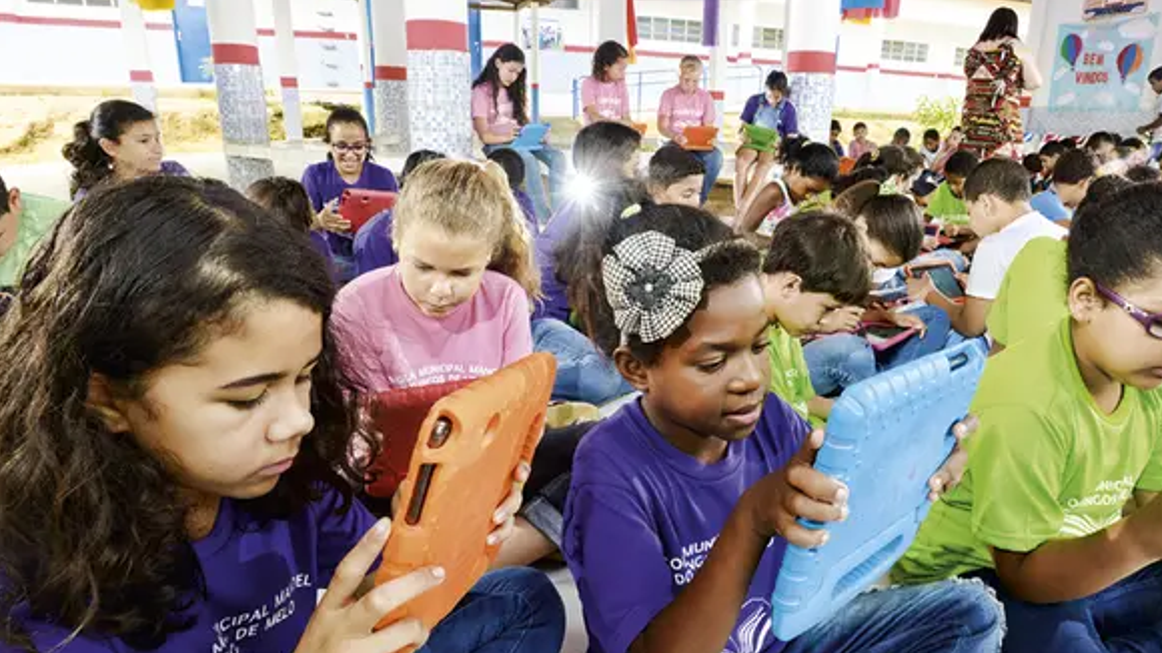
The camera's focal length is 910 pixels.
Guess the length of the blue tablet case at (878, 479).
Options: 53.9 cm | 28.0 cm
28.0 cm
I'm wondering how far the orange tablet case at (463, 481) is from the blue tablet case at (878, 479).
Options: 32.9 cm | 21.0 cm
32.9 cm
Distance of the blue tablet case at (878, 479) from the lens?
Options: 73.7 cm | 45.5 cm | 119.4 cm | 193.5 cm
73.7 cm
